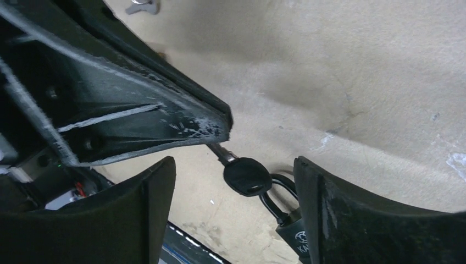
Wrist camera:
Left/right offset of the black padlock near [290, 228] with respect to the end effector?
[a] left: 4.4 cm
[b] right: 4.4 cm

b

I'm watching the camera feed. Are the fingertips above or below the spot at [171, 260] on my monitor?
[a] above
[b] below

a

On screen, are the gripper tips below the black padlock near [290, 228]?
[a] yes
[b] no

b

